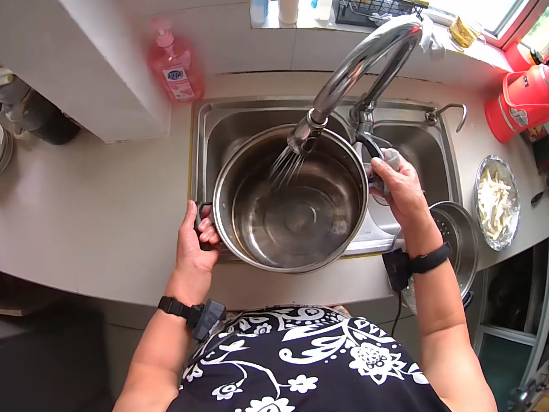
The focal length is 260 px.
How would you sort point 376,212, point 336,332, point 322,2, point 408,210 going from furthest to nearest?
point 376,212
point 322,2
point 408,210
point 336,332

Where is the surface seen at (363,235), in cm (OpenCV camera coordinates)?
(21.9, 7.4, 61.8)

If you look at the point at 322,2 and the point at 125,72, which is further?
the point at 322,2

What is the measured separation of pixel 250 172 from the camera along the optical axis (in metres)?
0.558

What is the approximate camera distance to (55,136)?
504 millimetres

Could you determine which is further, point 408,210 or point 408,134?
point 408,134

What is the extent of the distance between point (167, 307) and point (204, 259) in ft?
0.335

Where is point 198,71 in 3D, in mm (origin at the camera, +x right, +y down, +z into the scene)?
(-166, -310, 527)

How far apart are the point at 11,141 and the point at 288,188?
920 mm

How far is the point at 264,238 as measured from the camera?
0.572 m

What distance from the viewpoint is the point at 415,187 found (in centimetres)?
36.0

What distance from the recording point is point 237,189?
0.534 meters

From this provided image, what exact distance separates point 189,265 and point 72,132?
20.12 inches

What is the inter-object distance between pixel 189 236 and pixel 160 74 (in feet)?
1.187

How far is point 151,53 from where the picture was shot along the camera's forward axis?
44.1 centimetres

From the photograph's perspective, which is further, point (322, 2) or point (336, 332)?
point (322, 2)

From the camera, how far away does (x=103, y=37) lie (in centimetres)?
27.1

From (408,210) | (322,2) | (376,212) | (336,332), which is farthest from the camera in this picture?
(376,212)

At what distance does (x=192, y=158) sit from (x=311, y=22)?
43.0 centimetres

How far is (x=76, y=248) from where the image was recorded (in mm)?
559

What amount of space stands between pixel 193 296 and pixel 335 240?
0.981 ft

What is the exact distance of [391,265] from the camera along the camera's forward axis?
1.305 ft

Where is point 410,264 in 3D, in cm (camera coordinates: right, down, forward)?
(21.5, 9.4, 36.6)
